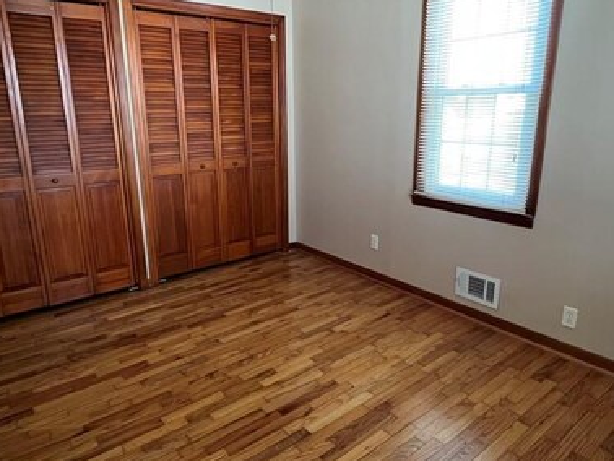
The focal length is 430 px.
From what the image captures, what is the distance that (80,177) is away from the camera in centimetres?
308

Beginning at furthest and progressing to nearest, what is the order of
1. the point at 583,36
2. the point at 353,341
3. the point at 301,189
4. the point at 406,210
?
1. the point at 301,189
2. the point at 406,210
3. the point at 353,341
4. the point at 583,36

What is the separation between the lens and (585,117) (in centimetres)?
224

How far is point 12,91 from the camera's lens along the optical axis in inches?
107

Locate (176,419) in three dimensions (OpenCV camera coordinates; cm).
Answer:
(-62, 90, 205)

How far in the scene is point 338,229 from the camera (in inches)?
154

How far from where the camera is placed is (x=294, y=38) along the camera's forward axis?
3.92 metres

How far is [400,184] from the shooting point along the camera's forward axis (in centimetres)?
326

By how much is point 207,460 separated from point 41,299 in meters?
2.01

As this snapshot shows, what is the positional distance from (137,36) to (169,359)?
7.51 ft

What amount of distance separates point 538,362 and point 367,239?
1570 millimetres

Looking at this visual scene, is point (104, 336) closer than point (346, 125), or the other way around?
point (104, 336)

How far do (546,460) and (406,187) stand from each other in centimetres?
191

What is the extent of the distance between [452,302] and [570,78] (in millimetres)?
1574

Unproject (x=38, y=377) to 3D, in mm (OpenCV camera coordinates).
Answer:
(-1473, 804, 2359)

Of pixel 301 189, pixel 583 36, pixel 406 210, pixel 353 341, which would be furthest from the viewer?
pixel 301 189

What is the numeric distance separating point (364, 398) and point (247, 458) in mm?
660

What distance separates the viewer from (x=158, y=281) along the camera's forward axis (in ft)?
11.8

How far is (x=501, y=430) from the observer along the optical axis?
6.46 feet

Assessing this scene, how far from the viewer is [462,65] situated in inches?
106

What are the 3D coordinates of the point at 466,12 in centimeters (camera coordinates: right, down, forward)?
(97, -133, 261)

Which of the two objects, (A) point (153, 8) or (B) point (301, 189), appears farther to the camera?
(B) point (301, 189)
